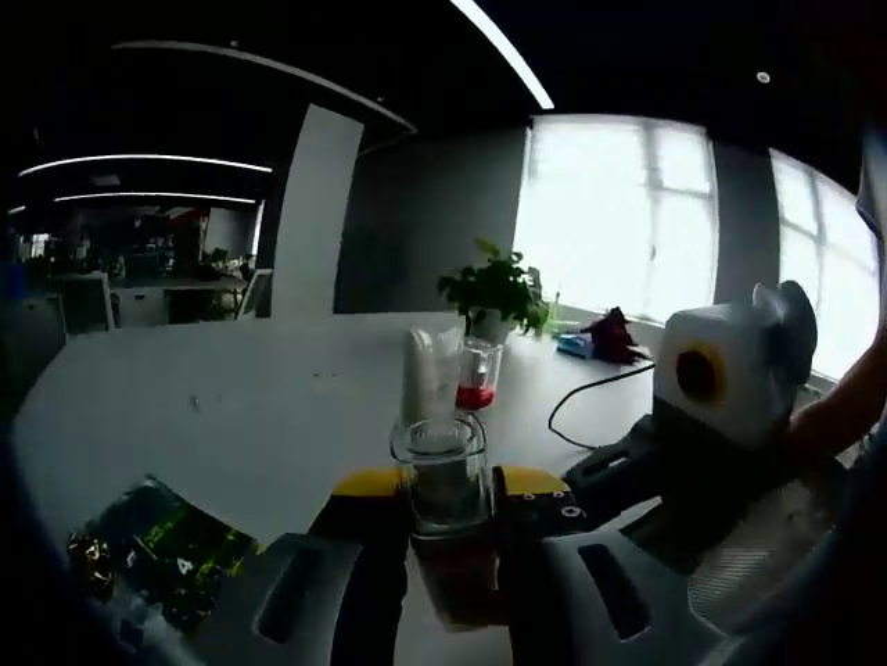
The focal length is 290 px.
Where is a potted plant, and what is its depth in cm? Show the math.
Location: (496, 294)
Edges: (467, 266), (530, 329)
Apparent span = sqrt((530 - 467)^2 + (329 - 266)^2) = 89 px
Actual span: about 31.5 cm
Depth = focal length * actual span / apparent span = 290 * 31.5 / 89 = 102.6 cm
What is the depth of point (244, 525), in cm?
16.2
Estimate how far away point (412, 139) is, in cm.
299.9
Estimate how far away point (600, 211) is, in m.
2.044
